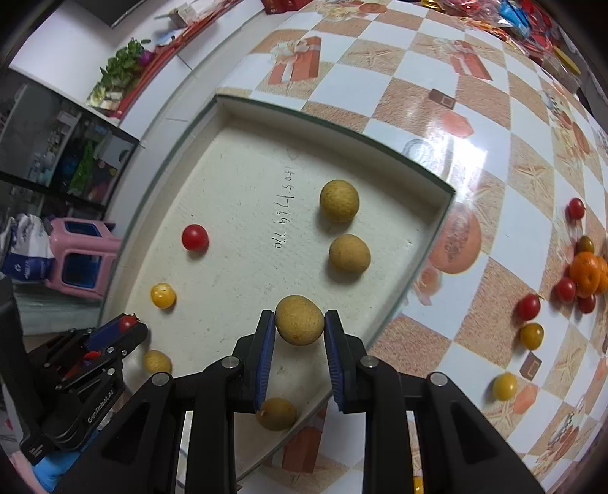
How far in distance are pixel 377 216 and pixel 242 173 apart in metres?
0.110

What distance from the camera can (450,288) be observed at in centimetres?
13.2

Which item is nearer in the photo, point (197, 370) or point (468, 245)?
point (468, 245)

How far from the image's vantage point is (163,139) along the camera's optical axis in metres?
1.027

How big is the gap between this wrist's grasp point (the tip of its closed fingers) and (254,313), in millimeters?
46

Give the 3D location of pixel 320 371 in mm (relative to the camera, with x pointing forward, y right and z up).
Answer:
(147, 15, -77)

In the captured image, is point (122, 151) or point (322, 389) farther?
point (122, 151)

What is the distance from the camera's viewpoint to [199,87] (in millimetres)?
1021

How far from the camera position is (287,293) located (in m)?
0.157

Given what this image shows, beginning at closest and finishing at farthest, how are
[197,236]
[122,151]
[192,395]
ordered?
[192,395] < [197,236] < [122,151]

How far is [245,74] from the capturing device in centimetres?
19.9

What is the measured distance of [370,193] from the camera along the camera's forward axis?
0.150 meters

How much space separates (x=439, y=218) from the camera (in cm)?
11.6

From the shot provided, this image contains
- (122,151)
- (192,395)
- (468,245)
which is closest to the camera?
(192,395)

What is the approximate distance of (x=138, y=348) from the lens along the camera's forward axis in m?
0.192

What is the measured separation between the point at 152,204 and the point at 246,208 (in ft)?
0.303

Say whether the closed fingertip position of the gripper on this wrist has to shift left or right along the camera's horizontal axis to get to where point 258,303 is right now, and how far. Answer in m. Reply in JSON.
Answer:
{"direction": "left", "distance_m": 0.029}

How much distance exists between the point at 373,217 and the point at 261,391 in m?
0.123

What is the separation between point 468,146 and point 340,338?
17.8 cm

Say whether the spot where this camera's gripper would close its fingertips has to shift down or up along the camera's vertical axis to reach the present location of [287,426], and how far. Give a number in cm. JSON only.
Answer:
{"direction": "down", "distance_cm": 7.5}

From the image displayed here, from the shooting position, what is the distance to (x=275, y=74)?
19.0cm

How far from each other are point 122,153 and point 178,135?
15.03 inches

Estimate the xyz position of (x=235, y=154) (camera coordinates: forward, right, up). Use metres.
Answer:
(0.183, -0.054, 0.090)

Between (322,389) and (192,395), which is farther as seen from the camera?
(322,389)

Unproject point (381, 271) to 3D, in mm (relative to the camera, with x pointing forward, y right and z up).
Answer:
(145, 54, -8)

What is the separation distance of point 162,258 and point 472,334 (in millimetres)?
261

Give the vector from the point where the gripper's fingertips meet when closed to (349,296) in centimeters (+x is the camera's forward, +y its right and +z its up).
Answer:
(1.9, 3.2, 1.2)
